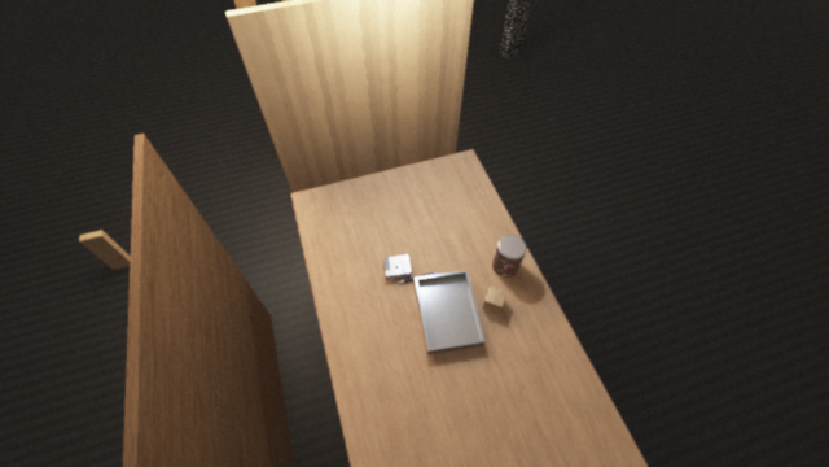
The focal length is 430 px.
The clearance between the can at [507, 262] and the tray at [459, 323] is 77 millimeters.
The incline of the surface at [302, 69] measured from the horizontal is 90 degrees.
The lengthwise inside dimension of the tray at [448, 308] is 188 millimeters.
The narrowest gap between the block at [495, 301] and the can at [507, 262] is 60 millimeters.
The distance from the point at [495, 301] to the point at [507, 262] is 105 millimeters.
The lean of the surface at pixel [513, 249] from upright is 88 degrees.
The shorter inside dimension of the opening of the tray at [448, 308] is 131 millimeters.
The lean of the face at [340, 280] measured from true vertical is 90 degrees.
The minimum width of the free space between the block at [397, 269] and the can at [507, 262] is 226 millimeters.
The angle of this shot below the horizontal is 57 degrees.
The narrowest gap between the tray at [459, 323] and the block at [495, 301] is 21 millimeters.
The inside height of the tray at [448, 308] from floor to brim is 24 millimeters.
